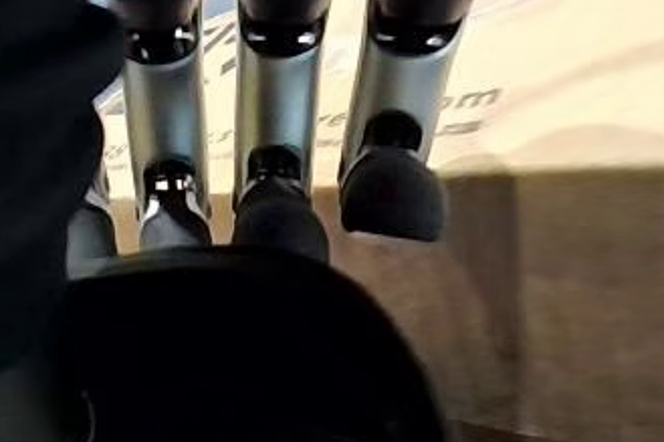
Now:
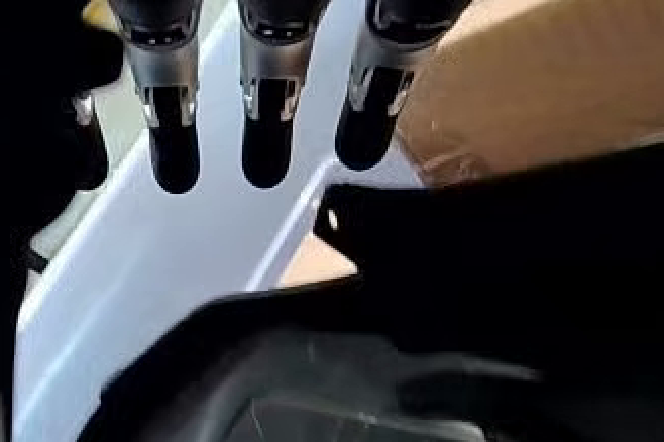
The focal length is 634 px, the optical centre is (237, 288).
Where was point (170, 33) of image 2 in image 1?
on the gripper
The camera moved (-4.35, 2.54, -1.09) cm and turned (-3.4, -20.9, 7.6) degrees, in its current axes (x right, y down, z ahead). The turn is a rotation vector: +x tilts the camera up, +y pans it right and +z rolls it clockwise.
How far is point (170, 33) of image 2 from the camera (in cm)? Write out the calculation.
In image 1: it moves with the camera, so can't triangulate
Depth by eye ≈ 12.5 cm
